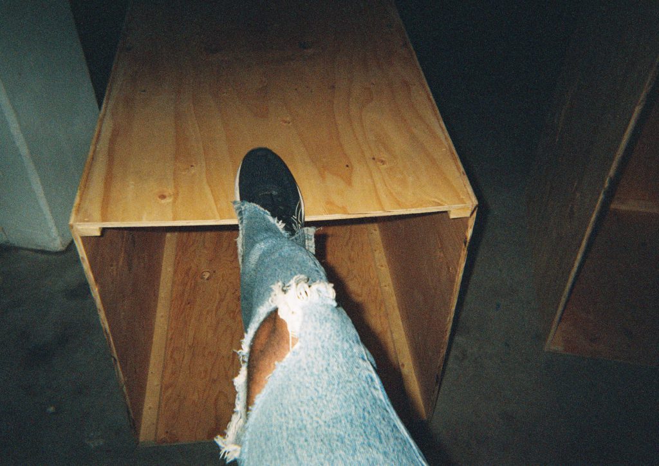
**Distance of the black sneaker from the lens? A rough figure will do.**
98 centimetres

